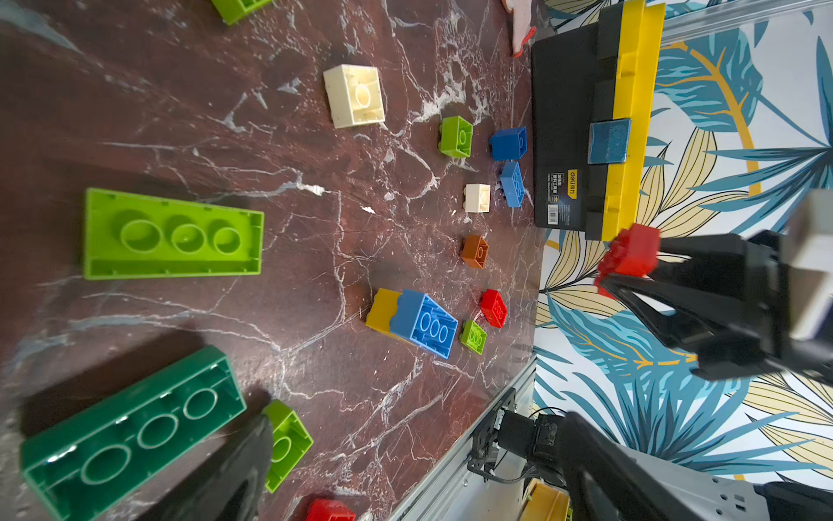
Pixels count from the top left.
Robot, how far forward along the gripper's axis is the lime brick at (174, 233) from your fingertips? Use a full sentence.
Counting only the direction the gripper points, the lime brick at (174, 233) is ahead of the jaw tips by 2.3 in.
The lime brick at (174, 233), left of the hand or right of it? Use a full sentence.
For alignment with the lime brick at (174, 233), the direction of travel is left.
